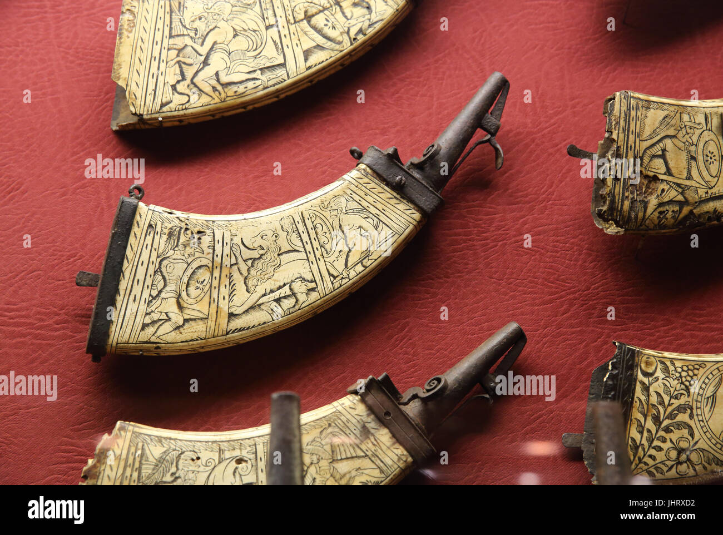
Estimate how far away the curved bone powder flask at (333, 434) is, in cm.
71.8
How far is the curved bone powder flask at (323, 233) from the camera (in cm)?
74.7
